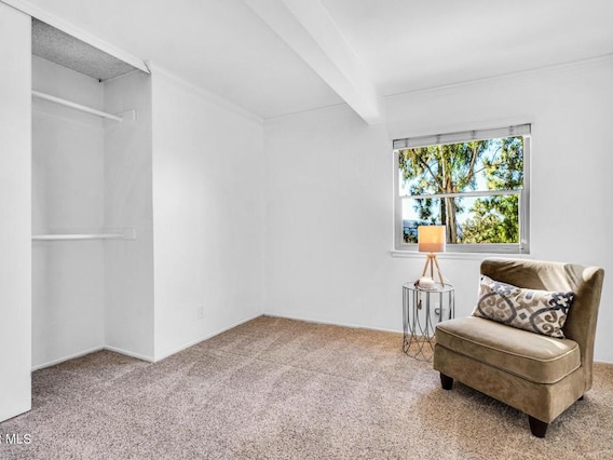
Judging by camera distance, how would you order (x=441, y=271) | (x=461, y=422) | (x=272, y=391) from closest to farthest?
(x=461, y=422), (x=272, y=391), (x=441, y=271)

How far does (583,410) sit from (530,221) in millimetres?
1577

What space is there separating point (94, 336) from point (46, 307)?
1.68 feet

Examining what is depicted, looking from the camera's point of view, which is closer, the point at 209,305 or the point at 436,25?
the point at 436,25

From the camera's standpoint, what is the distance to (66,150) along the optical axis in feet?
9.59

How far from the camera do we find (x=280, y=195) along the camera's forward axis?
170 inches

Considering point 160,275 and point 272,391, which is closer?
point 272,391

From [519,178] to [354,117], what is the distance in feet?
5.65

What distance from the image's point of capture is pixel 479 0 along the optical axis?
2152mm

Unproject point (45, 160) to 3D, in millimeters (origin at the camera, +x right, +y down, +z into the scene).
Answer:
(-2112, -564, 2797)

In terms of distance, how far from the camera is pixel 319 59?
2348 millimetres

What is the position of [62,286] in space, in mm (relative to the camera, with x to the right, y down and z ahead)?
(-2066, 477, 2920)

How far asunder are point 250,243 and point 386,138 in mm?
1952

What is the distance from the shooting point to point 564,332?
7.16 feet

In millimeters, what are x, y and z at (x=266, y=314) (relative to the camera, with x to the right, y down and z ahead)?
(-511, 1061, 4392)

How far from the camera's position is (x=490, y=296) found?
245 cm

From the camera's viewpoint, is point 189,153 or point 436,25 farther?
point 189,153

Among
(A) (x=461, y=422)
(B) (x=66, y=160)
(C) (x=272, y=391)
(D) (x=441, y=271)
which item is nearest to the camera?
(A) (x=461, y=422)

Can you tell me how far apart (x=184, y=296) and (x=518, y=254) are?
10.2 ft

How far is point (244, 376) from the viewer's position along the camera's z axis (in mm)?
2641

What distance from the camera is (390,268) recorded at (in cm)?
372

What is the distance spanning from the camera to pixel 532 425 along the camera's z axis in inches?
75.8

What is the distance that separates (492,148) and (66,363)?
4218mm
